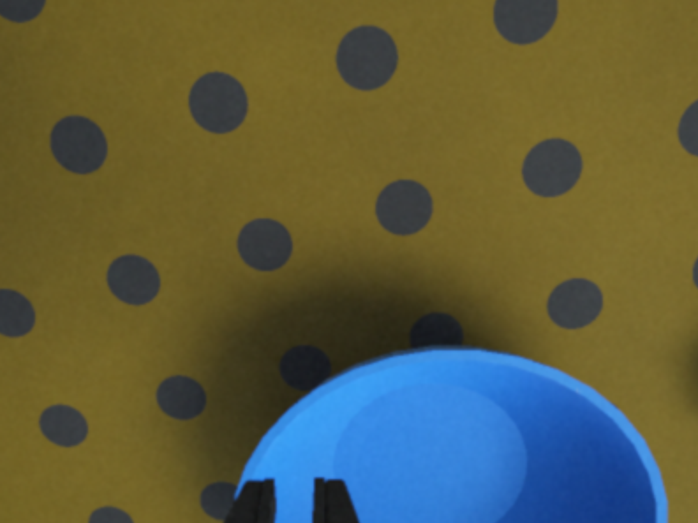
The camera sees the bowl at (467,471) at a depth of 21 cm.
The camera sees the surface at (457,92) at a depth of 18 cm.
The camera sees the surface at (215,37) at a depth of 17 cm.
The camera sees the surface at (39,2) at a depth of 17 cm.
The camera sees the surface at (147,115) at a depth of 18 cm.
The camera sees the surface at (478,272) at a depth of 19 cm.
